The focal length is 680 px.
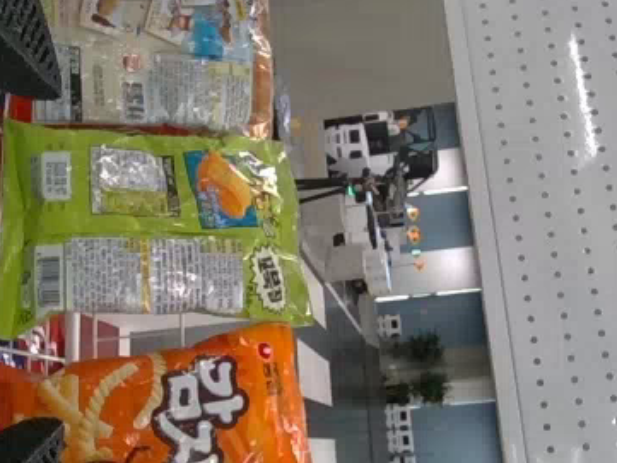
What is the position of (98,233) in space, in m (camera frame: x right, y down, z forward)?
(-0.146, 0.002, 0.472)

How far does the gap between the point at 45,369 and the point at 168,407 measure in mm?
127

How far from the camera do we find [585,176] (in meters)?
0.521

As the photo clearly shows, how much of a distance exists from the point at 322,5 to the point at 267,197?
1660 millimetres

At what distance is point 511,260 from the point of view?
0.511 metres

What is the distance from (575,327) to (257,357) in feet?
0.774

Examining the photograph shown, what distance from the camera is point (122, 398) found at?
453mm

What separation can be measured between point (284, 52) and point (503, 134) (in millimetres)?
1822

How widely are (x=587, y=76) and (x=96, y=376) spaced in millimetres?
442

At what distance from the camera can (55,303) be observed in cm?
45.6

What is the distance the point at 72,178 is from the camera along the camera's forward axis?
0.481 metres

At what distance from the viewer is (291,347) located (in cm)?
52.5

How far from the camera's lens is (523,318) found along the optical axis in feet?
1.629

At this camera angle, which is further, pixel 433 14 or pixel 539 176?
pixel 433 14

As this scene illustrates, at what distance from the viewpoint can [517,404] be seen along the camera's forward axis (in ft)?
1.574

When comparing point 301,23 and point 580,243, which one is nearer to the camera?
point 580,243

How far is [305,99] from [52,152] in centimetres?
211.1

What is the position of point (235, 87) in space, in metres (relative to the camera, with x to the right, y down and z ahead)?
(-0.061, -0.120, 0.570)

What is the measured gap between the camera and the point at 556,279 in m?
0.502

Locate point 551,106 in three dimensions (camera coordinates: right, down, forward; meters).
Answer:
(0.195, -0.101, 0.541)
